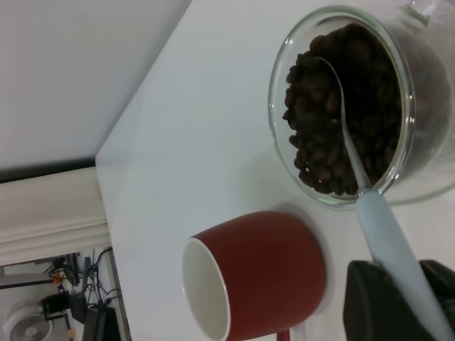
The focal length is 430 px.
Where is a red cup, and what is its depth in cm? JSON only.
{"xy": [254, 269], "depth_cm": 29.5}
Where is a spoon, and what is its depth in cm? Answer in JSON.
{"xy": [391, 250], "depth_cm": 12.1}
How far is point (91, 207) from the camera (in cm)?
92.3
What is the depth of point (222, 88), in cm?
42.3
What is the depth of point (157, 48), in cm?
55.2
